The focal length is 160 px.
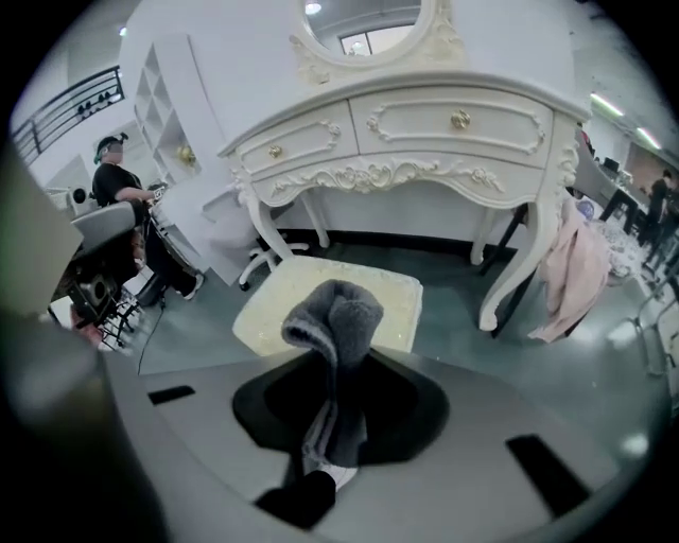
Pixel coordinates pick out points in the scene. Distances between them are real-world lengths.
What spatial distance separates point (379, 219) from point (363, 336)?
0.88 metres

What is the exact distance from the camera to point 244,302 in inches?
37.39

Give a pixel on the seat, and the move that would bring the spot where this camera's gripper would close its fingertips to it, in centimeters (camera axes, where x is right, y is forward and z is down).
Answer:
(271, 301), offset (-14.7, 21.2, 1.9)

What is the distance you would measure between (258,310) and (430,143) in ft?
1.57

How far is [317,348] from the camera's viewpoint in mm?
84

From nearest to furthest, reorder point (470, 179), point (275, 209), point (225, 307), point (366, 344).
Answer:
point (366, 344)
point (470, 179)
point (275, 209)
point (225, 307)

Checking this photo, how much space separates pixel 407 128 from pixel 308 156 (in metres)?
0.24

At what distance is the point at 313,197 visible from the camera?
88.7 cm

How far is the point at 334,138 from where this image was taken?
0.978 ft

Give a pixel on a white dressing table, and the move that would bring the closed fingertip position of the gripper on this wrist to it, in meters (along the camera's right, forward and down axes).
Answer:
(425, 138), offset (0.160, 0.124, -0.295)

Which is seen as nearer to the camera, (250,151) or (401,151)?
(401,151)

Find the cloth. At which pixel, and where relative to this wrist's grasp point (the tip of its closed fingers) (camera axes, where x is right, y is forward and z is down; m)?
(333, 317), offset (0.001, -0.018, -0.025)

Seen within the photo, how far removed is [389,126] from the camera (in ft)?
0.80

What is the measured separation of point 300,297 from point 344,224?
0.79 metres

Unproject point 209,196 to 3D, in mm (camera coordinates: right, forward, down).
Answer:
(-876, 814, -466)

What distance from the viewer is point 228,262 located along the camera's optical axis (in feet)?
3.38

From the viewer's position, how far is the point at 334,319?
88 millimetres

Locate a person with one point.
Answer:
(118, 185)

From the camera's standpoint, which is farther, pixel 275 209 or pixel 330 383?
pixel 275 209

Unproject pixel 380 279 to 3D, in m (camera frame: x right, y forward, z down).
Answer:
(0.070, 0.301, 0.022)

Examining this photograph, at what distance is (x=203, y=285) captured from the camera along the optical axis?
3.930 ft

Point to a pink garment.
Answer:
[573, 265]
